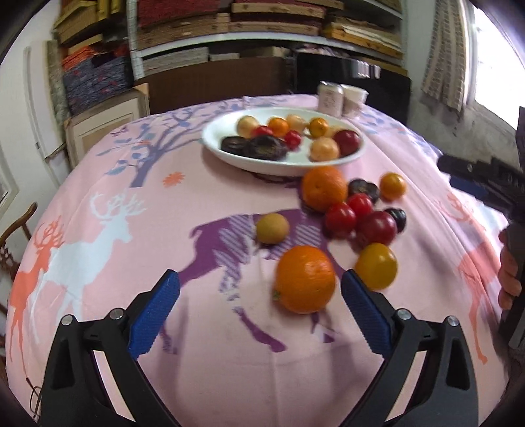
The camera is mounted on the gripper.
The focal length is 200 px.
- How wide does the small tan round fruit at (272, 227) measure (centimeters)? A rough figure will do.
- approximately 3 centimeters
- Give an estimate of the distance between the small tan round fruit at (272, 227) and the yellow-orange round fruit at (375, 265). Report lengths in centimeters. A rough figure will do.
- approximately 9 centimeters
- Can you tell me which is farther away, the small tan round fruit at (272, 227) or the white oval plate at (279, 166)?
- the white oval plate
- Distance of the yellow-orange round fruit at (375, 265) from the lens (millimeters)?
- approximately 126 millimeters
